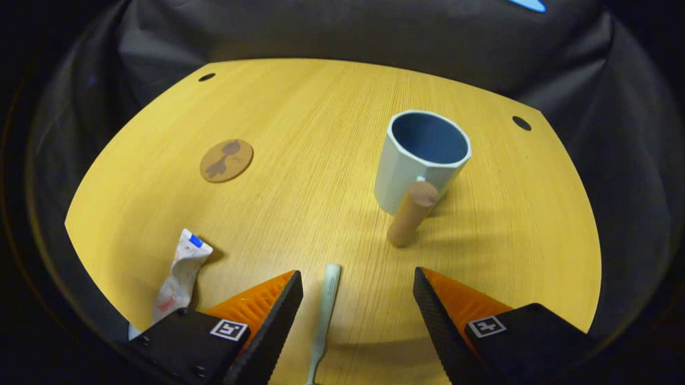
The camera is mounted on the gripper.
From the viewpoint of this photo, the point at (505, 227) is 216 millimeters away.
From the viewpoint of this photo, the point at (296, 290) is 137 millimeters away.
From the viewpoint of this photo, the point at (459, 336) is 66 millimeters away.
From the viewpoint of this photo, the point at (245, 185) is 253 millimeters away.
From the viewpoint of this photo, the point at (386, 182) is 199 millimeters away.
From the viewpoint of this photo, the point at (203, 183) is 255 millimeters away.
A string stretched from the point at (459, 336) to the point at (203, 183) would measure 314 millimeters.
